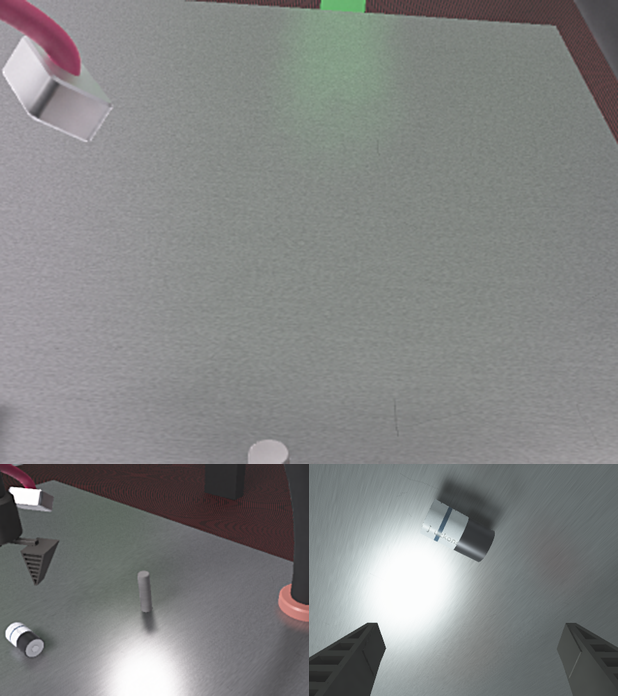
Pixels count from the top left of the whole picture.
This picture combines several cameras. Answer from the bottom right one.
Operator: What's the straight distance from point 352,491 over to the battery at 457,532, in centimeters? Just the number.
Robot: 10.9
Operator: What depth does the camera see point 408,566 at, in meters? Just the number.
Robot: 0.243
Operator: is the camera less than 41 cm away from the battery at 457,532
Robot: yes
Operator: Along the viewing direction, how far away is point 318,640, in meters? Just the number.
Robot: 0.327
